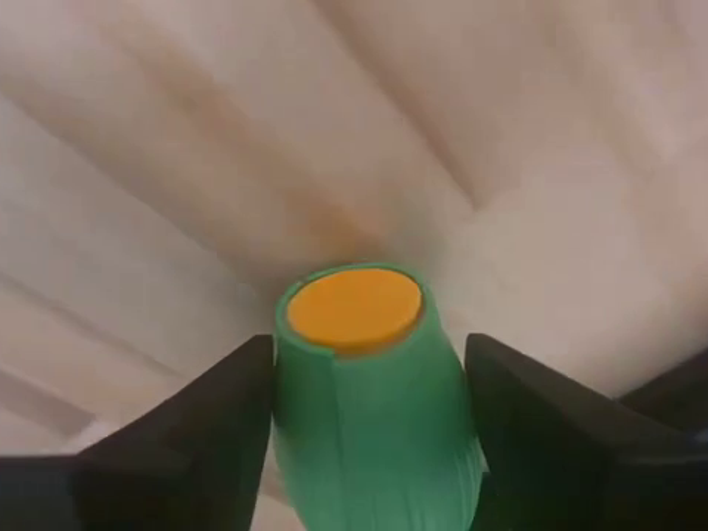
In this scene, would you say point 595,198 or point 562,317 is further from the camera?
point 562,317

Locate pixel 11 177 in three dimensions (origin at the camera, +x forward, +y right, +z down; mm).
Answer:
(94, -71, -18)

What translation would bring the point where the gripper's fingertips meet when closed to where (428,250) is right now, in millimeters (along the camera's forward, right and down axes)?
(13, 14, -23)

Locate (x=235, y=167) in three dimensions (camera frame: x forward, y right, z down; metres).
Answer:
(0.102, -0.026, -0.021)

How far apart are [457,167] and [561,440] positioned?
63 millimetres

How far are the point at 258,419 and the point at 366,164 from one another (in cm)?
5.8

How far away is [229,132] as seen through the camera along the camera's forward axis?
97 mm

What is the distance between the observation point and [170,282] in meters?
0.12

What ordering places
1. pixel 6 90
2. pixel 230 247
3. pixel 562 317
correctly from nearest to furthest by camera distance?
pixel 6 90, pixel 230 247, pixel 562 317

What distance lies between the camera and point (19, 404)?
128 mm

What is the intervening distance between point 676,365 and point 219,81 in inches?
6.54

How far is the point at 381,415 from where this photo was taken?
0.290 feet

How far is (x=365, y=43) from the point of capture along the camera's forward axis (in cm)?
9.3

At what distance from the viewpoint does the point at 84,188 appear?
98 mm

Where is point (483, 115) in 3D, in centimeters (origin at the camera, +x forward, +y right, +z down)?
(10.5, 2.8, -3.2)

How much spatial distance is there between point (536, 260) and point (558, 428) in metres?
0.07

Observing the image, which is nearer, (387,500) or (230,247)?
(387,500)

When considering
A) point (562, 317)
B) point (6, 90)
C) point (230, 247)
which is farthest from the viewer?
point (562, 317)

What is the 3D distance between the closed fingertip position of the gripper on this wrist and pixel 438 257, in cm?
3.1

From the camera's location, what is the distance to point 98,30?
3.28 inches

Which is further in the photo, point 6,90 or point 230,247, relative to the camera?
point 230,247

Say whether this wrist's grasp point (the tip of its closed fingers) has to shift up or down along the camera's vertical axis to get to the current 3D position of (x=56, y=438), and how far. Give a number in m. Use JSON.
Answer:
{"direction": "down", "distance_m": 0.033}

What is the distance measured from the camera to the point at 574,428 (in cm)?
6.7

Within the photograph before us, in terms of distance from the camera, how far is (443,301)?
133 millimetres

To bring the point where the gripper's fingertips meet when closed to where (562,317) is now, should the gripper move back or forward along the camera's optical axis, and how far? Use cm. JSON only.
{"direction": "forward", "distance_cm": 3.4}

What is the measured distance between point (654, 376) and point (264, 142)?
5.93 inches

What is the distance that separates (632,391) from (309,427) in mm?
129
